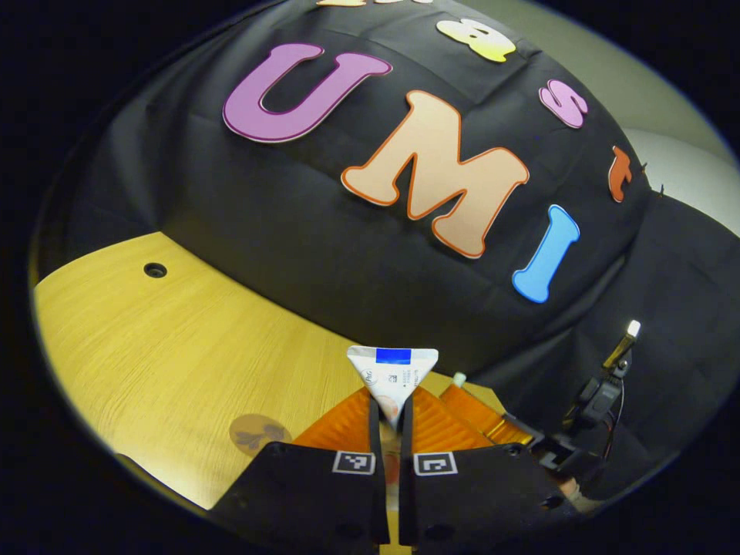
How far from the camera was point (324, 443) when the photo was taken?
0.253 ft

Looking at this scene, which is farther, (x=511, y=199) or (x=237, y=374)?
(x=511, y=199)

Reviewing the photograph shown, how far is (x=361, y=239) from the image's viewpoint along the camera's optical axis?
468mm

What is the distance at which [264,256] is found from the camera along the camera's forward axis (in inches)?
18.72

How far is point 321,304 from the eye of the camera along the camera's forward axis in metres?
0.53

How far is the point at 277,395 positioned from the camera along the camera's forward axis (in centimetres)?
31.7

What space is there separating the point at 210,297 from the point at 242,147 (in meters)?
0.33

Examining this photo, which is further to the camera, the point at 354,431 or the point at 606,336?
the point at 606,336

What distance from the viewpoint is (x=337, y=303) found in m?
0.53

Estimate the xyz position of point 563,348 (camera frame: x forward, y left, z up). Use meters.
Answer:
(0.573, -0.606, -0.257)

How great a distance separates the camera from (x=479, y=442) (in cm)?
7.1

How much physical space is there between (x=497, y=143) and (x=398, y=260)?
361mm

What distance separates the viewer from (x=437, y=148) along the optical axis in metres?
0.40

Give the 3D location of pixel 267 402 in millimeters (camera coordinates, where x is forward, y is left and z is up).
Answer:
(293, 155, -202)

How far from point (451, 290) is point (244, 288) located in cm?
46.7

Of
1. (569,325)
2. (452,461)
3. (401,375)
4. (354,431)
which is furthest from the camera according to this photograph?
(569,325)

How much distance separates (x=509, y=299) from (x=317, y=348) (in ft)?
1.51

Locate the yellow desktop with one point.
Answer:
(157, 339)
